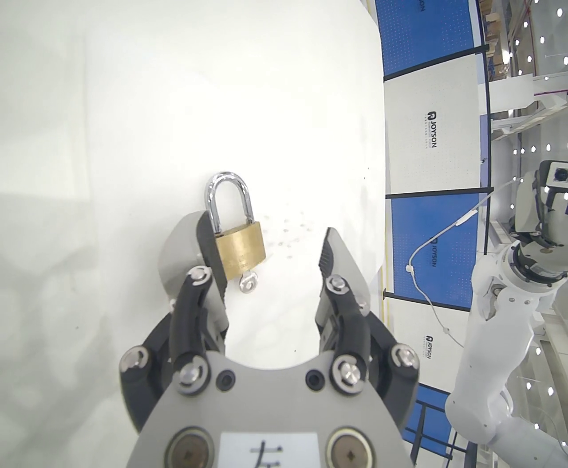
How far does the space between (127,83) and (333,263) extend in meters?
0.142

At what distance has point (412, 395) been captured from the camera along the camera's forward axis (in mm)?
62

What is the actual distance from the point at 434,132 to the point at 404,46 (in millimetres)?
998

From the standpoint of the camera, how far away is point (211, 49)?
0.140 meters

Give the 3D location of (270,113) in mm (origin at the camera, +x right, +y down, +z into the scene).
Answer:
(-5, -109, 190)

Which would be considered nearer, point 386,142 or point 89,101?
point 89,101

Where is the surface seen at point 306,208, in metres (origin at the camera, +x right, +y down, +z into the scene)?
(0.036, -0.030, 0.248)

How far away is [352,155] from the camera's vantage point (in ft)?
1.155

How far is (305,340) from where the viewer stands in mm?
277

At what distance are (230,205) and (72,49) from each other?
4.58 inches

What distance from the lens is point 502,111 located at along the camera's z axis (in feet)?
6.489

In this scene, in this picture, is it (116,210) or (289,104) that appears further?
(289,104)

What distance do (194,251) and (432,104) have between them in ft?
9.887

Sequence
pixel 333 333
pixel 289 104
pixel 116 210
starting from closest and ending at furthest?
pixel 333 333, pixel 116 210, pixel 289 104

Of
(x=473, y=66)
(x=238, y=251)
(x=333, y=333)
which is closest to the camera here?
(x=333, y=333)

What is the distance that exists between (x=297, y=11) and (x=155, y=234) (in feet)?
0.892

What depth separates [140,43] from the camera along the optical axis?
0.352ft

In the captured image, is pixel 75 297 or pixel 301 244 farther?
pixel 301 244

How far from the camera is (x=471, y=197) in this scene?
2.169m

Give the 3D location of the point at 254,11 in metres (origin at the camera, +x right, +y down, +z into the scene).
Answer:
(-0.018, -0.188, 0.167)

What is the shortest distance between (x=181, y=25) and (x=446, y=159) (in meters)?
2.911

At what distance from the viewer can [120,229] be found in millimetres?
109

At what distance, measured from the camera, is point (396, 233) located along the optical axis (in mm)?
2793
